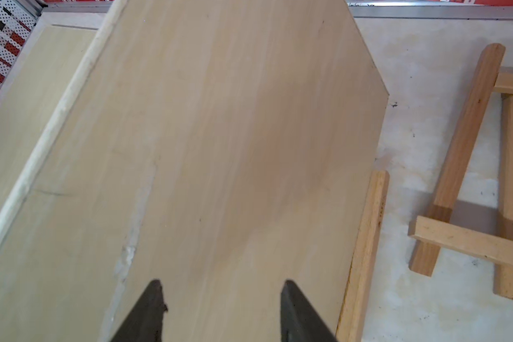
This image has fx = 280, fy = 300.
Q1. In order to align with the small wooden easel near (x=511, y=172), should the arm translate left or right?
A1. Right.

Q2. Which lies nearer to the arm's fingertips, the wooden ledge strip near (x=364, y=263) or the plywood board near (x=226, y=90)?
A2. The plywood board.

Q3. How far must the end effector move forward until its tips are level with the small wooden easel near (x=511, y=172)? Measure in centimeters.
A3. 19.9 centimeters.

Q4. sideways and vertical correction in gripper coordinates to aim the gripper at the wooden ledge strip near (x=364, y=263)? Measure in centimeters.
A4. Right 15.2 centimeters / down 14.6 centimeters.

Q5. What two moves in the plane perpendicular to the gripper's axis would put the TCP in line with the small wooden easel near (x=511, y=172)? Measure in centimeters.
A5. Right 32.3 centimeters / down 7.6 centimeters.

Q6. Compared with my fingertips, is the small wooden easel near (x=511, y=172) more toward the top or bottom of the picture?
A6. Top.

